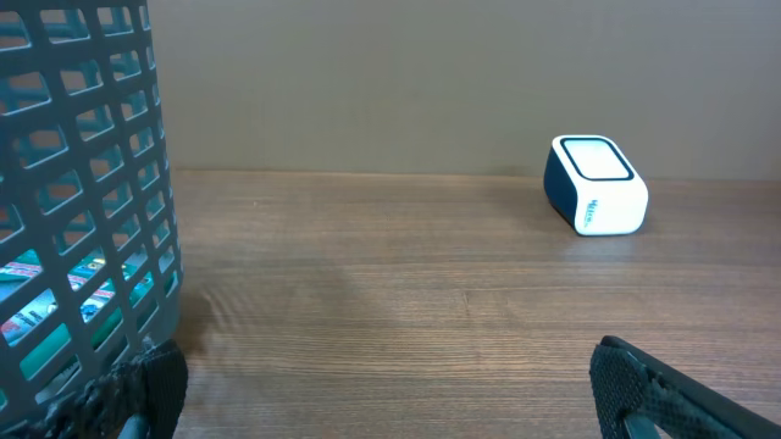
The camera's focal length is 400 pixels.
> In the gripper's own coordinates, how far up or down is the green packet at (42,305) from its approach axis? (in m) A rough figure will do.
down 0.04 metres
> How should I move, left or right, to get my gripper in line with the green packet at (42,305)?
left
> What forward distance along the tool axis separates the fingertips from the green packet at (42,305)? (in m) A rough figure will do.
approximately 0.07 metres
